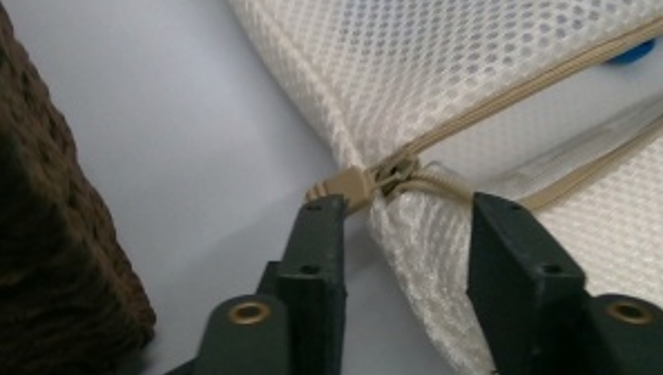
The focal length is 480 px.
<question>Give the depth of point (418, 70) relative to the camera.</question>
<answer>about 14.3 cm</answer>
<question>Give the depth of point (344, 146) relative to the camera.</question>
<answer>about 13.0 cm</answer>
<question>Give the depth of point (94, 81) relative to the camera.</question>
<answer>about 15.7 cm</answer>
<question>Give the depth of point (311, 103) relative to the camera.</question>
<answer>about 14.8 cm</answer>
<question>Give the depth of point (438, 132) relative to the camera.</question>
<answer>about 12.4 cm</answer>
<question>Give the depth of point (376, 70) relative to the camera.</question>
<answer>about 15.7 cm</answer>
